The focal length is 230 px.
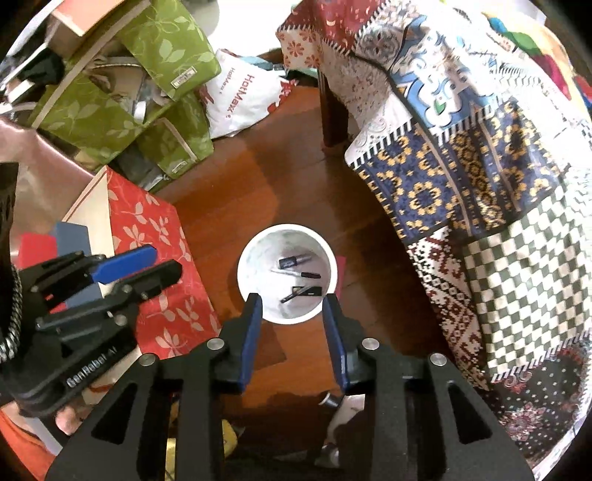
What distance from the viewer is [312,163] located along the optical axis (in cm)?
66.3

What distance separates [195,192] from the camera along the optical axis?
0.716 meters

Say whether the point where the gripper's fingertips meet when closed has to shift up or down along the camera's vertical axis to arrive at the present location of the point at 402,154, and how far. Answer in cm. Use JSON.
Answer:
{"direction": "up", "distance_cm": 13.9}

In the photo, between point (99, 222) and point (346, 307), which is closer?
point (99, 222)

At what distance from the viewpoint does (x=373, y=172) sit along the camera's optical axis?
0.830 feet

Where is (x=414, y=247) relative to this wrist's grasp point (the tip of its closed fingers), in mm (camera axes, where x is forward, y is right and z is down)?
(134, 161, -33)

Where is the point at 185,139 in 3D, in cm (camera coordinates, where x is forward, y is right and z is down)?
(61.7, -32.8, -33.5)

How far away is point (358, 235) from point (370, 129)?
40.6 centimetres

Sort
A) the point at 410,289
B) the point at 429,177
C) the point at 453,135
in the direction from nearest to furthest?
the point at 453,135 → the point at 429,177 → the point at 410,289

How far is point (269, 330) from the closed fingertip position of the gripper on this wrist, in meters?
0.501

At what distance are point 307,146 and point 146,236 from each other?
1.763 ft

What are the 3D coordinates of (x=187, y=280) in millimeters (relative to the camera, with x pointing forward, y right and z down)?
(561, -272, 94)

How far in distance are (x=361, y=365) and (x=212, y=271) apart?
0.635m

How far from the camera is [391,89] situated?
183 millimetres

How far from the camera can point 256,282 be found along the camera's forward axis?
0.501 m

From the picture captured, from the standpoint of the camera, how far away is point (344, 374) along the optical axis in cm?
6.5

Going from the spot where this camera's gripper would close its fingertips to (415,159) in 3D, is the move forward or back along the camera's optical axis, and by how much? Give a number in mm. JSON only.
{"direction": "forward", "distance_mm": 87}

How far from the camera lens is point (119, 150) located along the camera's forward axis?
425 mm

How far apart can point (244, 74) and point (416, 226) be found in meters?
0.664

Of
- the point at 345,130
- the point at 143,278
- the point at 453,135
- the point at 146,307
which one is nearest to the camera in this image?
the point at 143,278

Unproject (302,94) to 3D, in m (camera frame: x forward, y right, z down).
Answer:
(0.730, 0.052, -0.572)

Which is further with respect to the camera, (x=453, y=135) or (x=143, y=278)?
(x=453, y=135)

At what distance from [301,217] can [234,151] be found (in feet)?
1.126

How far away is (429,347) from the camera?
49.5cm

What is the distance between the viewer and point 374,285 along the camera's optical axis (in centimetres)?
56.2

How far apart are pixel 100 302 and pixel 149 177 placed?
793 mm

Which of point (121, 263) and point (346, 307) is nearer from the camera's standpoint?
point (121, 263)
